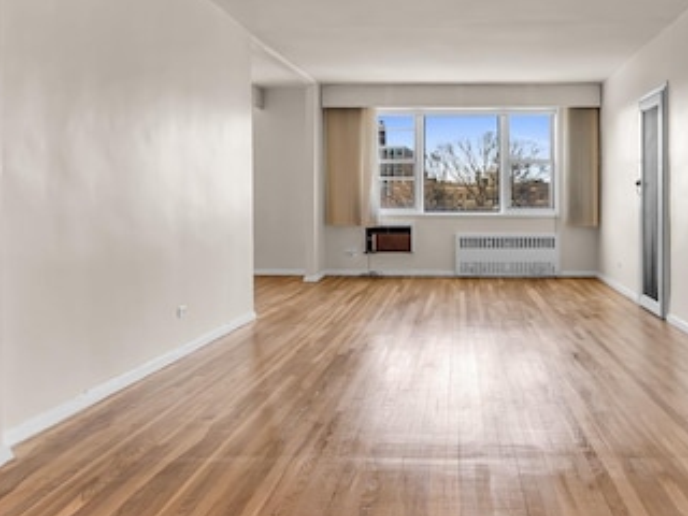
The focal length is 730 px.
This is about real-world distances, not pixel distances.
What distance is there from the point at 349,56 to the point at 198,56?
284cm

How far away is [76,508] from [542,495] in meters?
1.66

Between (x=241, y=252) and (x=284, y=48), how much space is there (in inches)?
93.1

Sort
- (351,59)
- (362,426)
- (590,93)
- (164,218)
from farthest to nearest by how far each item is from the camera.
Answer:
(590,93) > (351,59) > (164,218) > (362,426)

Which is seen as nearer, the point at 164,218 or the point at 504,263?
the point at 164,218

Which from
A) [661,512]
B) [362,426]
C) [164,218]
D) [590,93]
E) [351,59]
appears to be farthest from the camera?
[590,93]

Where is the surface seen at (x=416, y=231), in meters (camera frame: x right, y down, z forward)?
(1.08, -0.40, 10.75)

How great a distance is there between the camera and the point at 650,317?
670 centimetres

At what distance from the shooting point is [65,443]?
356cm

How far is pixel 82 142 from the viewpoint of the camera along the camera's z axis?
410 cm

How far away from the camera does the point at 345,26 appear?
667 cm

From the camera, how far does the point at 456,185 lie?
35.3 ft

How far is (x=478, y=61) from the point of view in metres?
8.13

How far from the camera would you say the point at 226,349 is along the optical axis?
18.6 ft

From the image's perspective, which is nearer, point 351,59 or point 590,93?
point 351,59

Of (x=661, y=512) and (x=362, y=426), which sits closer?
(x=661, y=512)

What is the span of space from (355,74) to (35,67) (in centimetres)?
610

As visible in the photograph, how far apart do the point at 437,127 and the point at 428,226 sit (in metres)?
1.48

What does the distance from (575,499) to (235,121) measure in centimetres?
477

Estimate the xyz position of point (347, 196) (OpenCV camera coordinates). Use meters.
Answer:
(0.07, -0.89, 10.57)

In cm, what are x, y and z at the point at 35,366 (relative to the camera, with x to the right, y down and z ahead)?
(-141, 50, 372)

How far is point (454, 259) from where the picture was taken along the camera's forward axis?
10639 millimetres

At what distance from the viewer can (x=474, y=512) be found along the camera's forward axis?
2552mm
